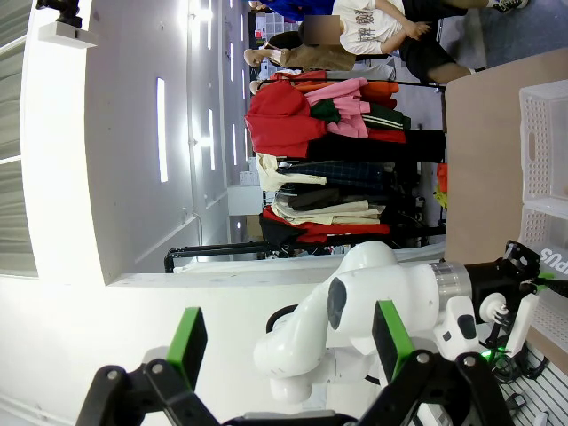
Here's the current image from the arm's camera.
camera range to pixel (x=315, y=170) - 1.8 m
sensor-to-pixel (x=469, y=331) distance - 0.3 m
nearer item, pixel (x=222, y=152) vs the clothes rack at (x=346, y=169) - The clothes rack at (x=346, y=169)
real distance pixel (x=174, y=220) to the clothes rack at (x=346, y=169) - 2.0 m
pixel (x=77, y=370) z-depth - 2.0 m
